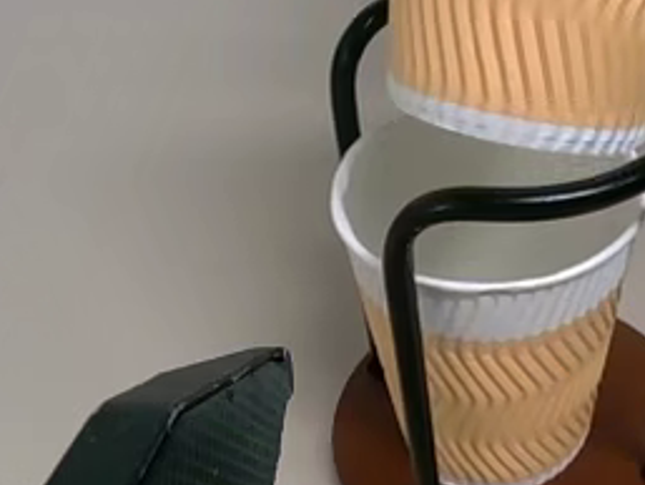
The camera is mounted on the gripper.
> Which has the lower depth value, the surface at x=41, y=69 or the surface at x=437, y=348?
The surface at x=437, y=348.
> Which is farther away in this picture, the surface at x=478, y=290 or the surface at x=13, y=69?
The surface at x=13, y=69.
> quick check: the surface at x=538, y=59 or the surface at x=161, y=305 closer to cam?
The surface at x=538, y=59.
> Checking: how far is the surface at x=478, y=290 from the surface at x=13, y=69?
34.2 centimeters.
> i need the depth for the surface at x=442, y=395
22.4 centimeters.
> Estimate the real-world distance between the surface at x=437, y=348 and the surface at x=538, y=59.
6.9 centimeters.
